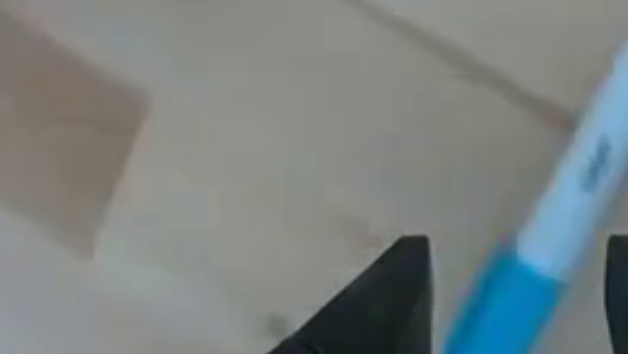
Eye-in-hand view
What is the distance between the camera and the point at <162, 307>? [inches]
7.8 inches
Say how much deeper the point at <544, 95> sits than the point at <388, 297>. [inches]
2.4 inches
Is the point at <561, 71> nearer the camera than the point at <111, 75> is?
yes
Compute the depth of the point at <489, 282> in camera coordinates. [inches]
6.2 inches
